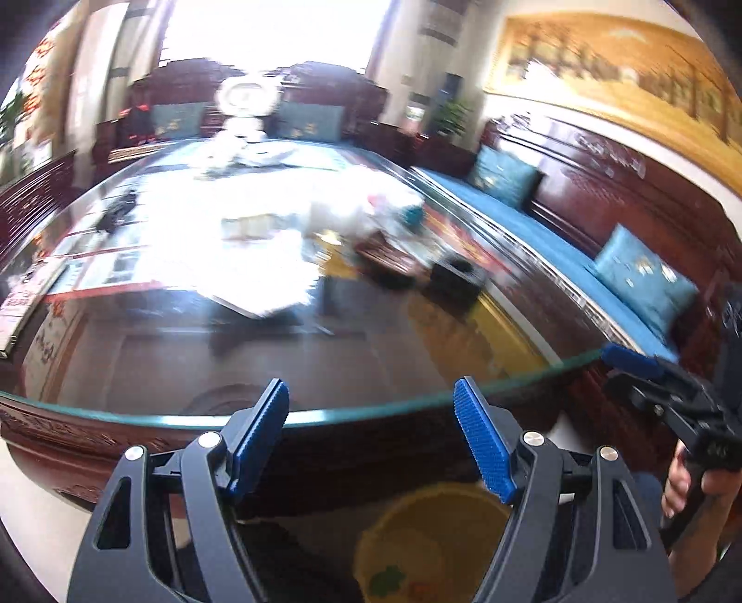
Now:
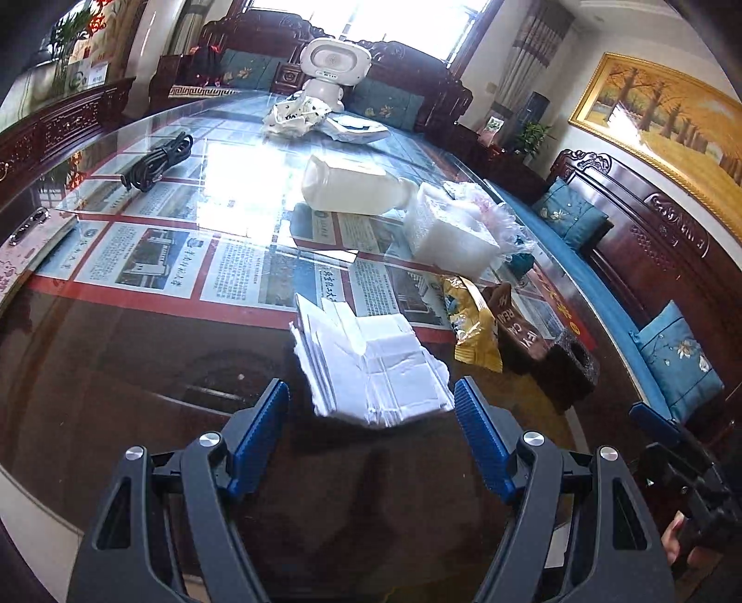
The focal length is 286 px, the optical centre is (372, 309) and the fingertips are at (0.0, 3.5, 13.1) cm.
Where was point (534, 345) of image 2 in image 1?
[412, 268]
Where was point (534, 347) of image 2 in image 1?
[412, 270]
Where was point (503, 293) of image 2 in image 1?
[373, 236]
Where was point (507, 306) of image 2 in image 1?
[380, 245]
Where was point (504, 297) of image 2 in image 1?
[376, 238]
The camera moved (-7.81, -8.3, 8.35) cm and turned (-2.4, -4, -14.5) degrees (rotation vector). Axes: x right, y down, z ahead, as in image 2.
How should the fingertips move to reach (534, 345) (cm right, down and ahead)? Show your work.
Match in image 1: (412, 268)
Lens distortion: too large to triangulate
Depth ≈ 24.2 cm
Right of the camera ≈ 15.6 cm
Down from the camera ≈ 3.4 cm
From the fingertips = (right, down, depth) − fingertips = (15.6, 3.4, 24.2) − (0.0, 3.5, 13.1) = (15.6, -0.1, 11.1) cm
Would closing now pinch that exact spot? no
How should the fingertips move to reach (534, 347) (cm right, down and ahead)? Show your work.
Match in image 1: (412, 270)
Lens distortion: too large to triangulate
Depth ≈ 24.0 cm
Right of the camera ≈ 15.5 cm
Down from the camera ≈ 3.6 cm
From the fingertips = (right, down, depth) − fingertips = (15.5, 3.6, 24.0) − (0.0, 3.5, 13.1) = (15.5, 0.1, 10.9) cm
Would closing now pinch that exact spot? no
